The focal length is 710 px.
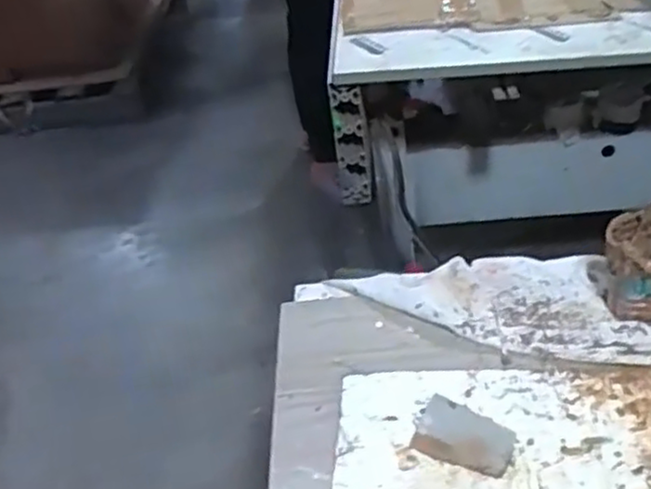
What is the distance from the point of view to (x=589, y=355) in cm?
58.4

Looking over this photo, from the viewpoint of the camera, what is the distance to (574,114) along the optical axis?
5.058 feet

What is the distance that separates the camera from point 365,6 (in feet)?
4.38

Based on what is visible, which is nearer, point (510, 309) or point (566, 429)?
point (566, 429)

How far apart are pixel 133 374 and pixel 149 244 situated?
0.66 m

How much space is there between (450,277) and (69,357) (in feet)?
5.57

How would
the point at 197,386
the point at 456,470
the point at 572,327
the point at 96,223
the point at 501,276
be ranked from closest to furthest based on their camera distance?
the point at 456,470
the point at 572,327
the point at 501,276
the point at 197,386
the point at 96,223

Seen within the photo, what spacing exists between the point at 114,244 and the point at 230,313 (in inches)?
27.34

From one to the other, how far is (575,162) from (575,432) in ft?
3.92

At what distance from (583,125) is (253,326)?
38.19 inches

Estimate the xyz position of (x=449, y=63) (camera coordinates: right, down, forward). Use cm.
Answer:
(20.1, -29.1, 113.7)

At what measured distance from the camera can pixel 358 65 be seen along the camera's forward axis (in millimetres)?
1160

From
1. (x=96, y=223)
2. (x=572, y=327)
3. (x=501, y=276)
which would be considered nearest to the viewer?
(x=572, y=327)

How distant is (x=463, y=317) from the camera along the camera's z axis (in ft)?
2.07

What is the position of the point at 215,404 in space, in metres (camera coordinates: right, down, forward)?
(-0.264, 0.393, 1.776)

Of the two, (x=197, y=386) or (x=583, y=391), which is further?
(x=197, y=386)

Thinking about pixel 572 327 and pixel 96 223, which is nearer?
pixel 572 327

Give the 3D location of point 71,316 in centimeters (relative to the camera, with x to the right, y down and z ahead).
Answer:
(-79.7, 22.8, 233.6)

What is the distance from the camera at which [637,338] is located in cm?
58.5

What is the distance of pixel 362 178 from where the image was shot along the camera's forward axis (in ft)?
4.25

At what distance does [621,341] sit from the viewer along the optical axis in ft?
1.93

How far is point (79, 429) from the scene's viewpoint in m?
1.78

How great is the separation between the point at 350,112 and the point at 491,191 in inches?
22.09
